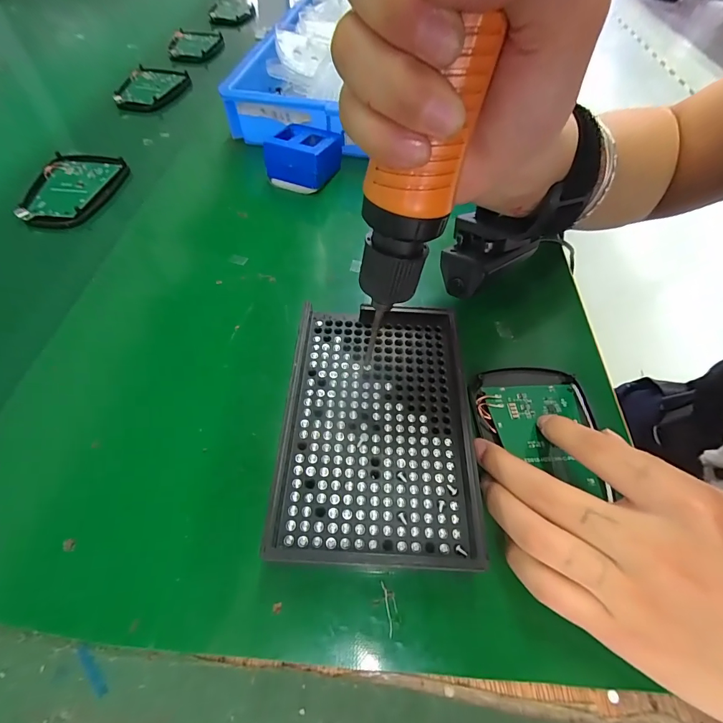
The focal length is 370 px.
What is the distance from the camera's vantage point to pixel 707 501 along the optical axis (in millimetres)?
133

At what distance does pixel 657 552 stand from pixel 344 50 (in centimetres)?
19.5

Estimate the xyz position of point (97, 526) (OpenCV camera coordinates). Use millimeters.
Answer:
(-122, 76, 172)

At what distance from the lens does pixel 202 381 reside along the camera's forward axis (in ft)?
0.71

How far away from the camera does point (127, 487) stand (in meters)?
0.18

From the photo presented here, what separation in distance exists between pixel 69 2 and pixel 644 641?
3.253 ft

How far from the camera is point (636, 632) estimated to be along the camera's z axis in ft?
0.45

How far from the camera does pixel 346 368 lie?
8.13 inches

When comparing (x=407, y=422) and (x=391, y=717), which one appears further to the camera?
(x=407, y=422)

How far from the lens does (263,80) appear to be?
38.8 cm

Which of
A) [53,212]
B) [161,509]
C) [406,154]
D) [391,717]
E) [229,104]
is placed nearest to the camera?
[406,154]

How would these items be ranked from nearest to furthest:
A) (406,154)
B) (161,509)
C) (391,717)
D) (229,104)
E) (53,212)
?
1. (406,154)
2. (391,717)
3. (161,509)
4. (53,212)
5. (229,104)

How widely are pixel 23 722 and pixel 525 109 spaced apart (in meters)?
0.27

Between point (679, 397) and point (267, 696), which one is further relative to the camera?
point (679, 397)

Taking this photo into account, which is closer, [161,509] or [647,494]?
[647,494]

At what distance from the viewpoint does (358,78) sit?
109 millimetres

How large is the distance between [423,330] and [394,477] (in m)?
0.09

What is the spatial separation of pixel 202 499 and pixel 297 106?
32.1cm

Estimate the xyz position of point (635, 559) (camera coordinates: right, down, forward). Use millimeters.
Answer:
(99, 72, 135)

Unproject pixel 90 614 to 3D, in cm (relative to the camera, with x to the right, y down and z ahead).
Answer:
(-11.0, 10.2, 15.1)

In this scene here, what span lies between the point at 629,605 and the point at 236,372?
208 millimetres

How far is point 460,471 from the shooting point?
17.6 centimetres

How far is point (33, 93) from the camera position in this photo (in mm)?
651
